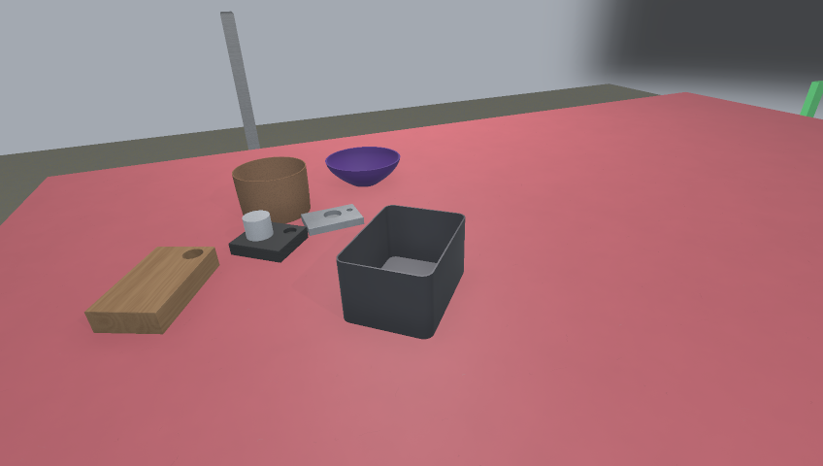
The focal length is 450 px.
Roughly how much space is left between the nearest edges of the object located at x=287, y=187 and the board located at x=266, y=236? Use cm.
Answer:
Approximately 1.5 centimetres
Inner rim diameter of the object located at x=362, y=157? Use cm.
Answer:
Approximately 13.4 centimetres
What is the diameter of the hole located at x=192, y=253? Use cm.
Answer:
Approximately 2.6 centimetres
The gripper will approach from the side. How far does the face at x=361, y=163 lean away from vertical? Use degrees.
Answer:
Approximately 47°
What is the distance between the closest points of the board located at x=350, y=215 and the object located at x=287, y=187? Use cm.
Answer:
Approximately 0.9 centimetres
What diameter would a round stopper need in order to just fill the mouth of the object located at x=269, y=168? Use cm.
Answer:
Approximately 11.2 centimetres
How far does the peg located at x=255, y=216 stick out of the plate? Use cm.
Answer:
Approximately 3.0 centimetres
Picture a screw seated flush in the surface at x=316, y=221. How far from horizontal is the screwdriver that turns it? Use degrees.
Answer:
Approximately 89°
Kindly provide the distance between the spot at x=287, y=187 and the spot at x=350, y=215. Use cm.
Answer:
Approximately 10.5 centimetres
